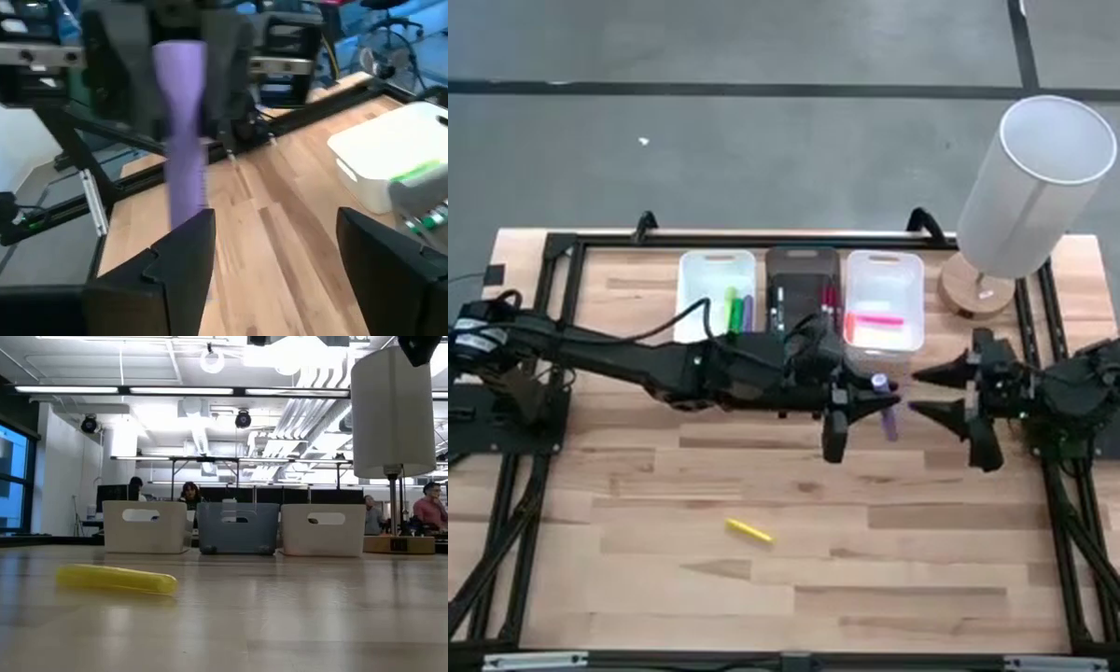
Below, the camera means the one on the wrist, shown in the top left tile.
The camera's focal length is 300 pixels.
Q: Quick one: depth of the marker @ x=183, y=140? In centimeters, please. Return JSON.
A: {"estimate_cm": 12}
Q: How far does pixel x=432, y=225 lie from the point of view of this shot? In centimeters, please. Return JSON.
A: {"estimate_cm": 39}
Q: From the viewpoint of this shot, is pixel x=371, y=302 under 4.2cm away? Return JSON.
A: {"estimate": false}
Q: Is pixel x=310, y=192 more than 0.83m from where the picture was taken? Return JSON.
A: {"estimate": false}
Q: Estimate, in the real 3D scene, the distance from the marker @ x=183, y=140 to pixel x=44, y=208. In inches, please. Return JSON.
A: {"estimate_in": 33}
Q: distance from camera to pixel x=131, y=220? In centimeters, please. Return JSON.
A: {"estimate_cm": 68}
